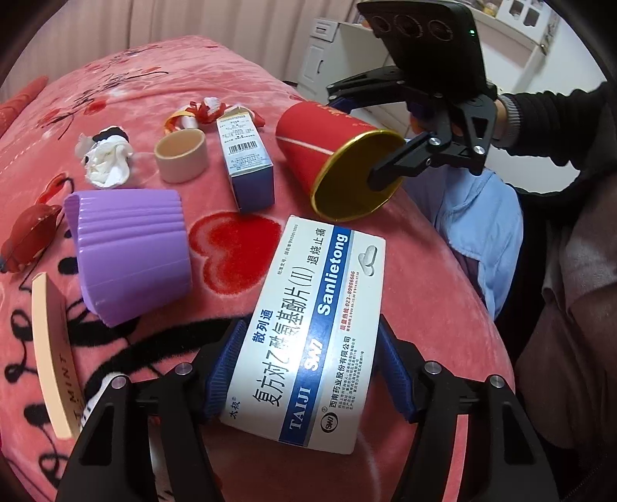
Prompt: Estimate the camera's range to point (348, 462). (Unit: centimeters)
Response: 8.2 centimeters from the camera.

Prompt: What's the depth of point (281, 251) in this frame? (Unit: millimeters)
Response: 114 millimeters from the camera.

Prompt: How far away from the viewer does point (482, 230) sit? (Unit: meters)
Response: Close to 0.186 meters.

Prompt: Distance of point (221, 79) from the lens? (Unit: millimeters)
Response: Point (221, 79) sits about 277 millimeters away.

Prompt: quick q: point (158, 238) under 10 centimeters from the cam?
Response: yes

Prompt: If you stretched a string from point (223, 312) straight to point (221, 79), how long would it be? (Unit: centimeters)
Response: Looks like 37.6 centimeters.

